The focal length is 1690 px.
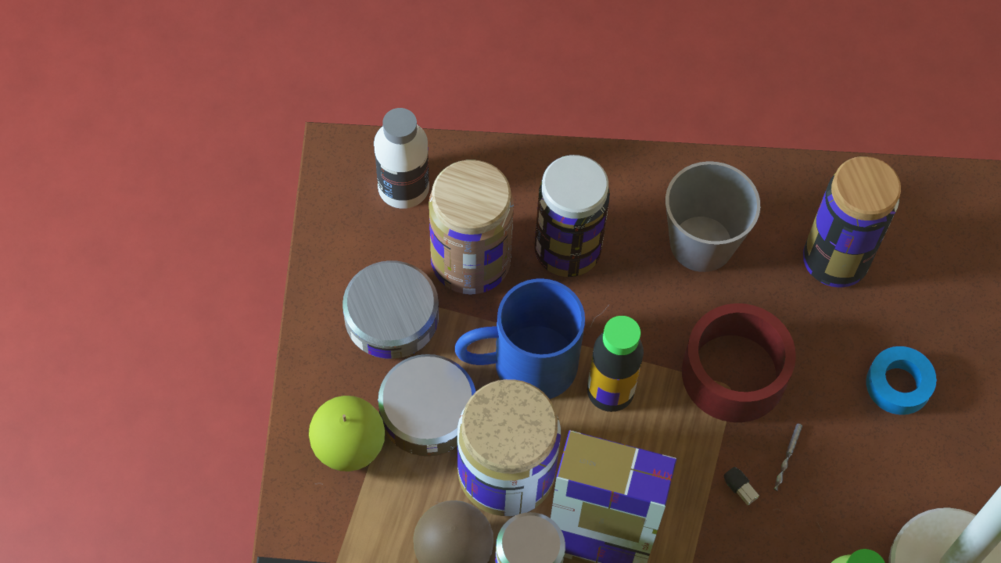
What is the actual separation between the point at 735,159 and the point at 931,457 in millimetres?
339

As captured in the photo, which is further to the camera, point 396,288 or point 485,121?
point 485,121

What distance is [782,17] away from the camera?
2566 mm

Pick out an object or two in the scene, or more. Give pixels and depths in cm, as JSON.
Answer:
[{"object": "plug", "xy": [740, 485], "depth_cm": 145.2}, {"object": "bottle", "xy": [615, 364], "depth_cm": 141.2}]

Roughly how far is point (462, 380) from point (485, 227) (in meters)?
0.137

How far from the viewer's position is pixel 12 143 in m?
2.440

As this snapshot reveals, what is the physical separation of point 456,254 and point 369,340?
10.8 cm

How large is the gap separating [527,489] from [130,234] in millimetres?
1149

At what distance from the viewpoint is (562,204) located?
1.445m

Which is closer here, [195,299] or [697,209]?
[697,209]

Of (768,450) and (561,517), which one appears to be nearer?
(561,517)

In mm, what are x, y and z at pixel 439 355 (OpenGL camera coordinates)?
(-54, -66, -1516)

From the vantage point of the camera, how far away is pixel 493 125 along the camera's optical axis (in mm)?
2469

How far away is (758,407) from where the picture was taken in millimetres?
1466

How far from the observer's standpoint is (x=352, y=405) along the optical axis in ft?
4.697

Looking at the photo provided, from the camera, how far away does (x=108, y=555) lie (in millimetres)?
2167

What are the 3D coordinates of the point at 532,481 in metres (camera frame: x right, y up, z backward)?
(0.026, -0.163, -1.378)

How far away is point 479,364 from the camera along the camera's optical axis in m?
1.488
